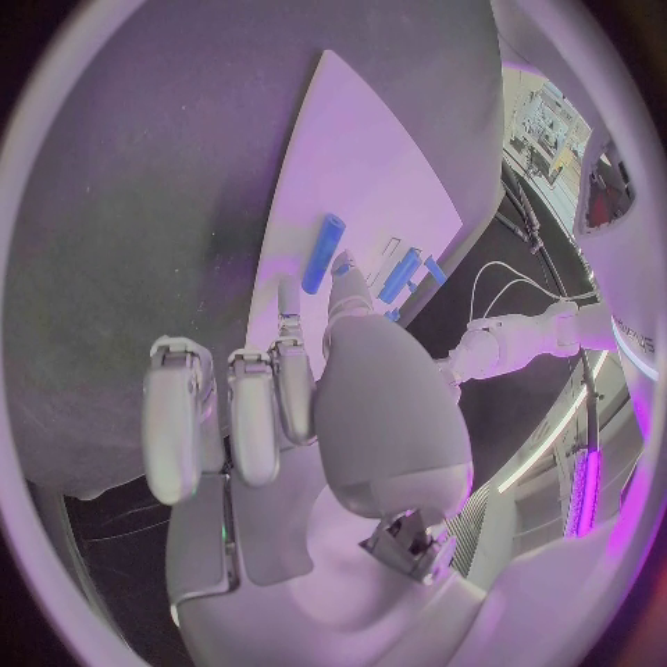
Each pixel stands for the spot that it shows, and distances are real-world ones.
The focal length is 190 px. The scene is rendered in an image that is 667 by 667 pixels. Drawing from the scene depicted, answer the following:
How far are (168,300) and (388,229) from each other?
18.7 centimetres

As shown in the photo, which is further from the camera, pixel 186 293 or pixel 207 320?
pixel 207 320

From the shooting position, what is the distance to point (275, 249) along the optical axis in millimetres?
113

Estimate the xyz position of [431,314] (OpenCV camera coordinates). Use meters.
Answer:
(0.464, -0.064, 0.760)

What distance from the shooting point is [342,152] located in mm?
89

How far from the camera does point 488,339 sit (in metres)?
0.327

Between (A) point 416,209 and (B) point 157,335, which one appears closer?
(B) point 157,335

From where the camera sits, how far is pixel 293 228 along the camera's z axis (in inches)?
4.34

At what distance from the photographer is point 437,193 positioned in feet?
0.574

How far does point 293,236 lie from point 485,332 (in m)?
0.445

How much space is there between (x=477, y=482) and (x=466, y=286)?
102.2cm

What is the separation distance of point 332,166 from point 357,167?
2.0cm

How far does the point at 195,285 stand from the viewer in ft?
0.315

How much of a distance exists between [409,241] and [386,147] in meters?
0.128

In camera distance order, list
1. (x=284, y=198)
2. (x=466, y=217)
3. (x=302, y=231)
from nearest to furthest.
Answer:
(x=284, y=198) < (x=302, y=231) < (x=466, y=217)

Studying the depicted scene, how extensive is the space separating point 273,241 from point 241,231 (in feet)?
0.067

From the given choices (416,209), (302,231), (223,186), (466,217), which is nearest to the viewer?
(223,186)

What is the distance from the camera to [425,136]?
109 millimetres

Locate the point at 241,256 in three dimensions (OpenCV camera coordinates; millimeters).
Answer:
(-53, -38, 105)

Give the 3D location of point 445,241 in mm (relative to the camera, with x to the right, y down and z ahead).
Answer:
(226, -140, 302)

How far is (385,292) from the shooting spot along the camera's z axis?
0.723 feet

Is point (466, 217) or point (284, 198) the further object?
point (466, 217)

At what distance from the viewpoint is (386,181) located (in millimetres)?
124
